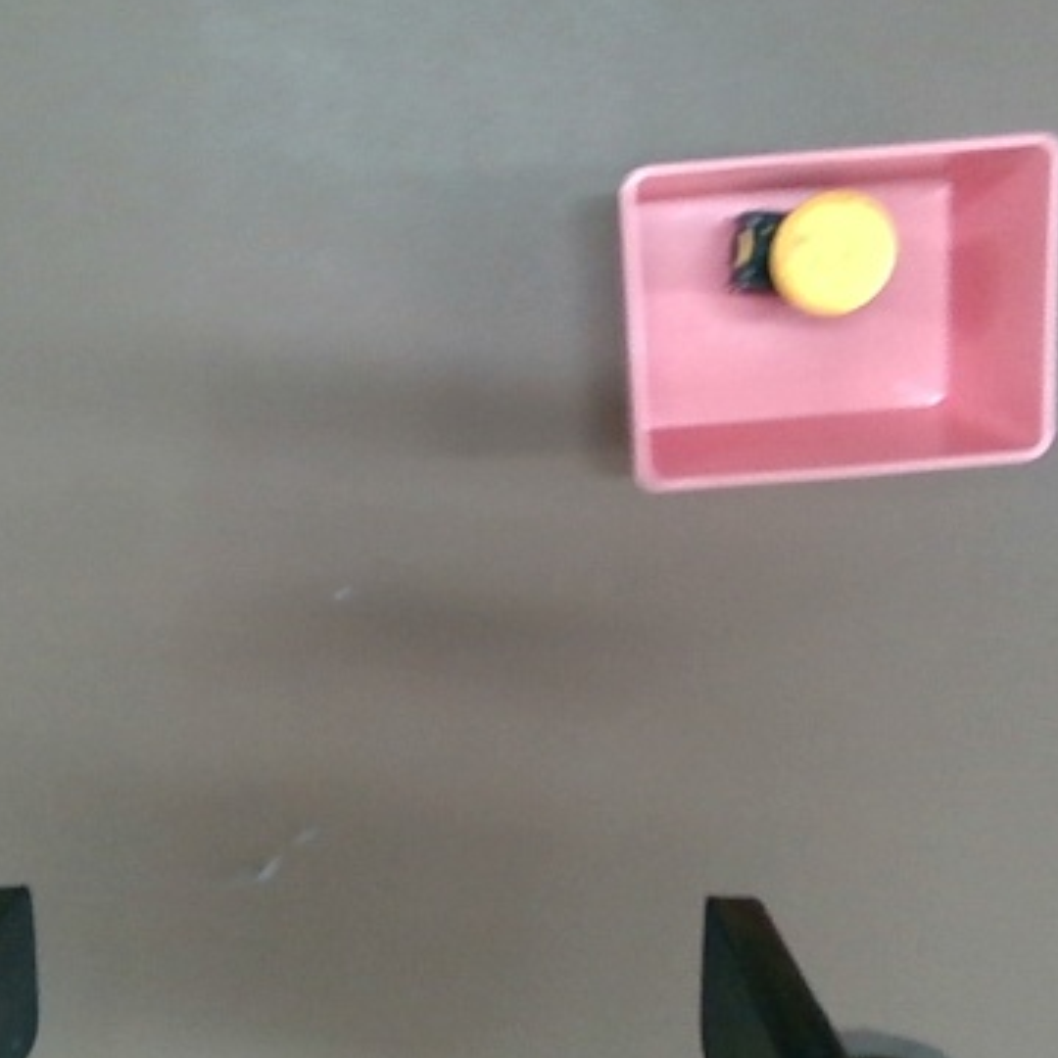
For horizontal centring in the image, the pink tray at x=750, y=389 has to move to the left.
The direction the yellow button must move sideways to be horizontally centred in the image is left.
